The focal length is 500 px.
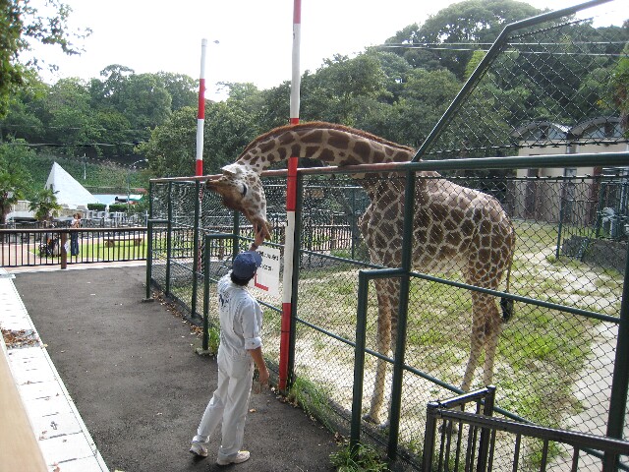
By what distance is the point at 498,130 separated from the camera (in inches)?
143

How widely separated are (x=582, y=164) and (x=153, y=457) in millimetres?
3659

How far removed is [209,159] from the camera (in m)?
23.5

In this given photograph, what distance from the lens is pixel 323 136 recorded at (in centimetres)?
444

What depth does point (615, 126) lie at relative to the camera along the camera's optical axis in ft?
9.86

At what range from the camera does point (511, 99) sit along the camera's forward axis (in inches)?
141

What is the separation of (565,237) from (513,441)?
1642 mm

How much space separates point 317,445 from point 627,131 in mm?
3206

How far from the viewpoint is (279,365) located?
213 inches

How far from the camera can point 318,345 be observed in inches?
239

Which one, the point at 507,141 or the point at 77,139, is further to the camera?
the point at 77,139

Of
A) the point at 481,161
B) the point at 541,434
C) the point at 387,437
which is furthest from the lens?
the point at 387,437

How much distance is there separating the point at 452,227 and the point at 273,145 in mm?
1744

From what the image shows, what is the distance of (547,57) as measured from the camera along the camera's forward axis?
3.16 metres

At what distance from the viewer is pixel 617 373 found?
2.49 m

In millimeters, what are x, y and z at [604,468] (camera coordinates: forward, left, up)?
(2322, -1345, -1076)

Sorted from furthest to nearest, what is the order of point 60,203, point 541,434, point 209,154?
point 60,203 → point 209,154 → point 541,434

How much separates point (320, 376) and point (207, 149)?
19494 millimetres

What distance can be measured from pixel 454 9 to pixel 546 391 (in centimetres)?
4471

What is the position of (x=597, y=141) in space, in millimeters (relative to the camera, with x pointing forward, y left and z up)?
(2977, -1677, 563)

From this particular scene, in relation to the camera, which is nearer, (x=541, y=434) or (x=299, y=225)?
(x=541, y=434)

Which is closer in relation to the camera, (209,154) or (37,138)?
(209,154)

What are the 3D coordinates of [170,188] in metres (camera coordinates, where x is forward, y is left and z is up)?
(8.81, 2.53, 0.84)
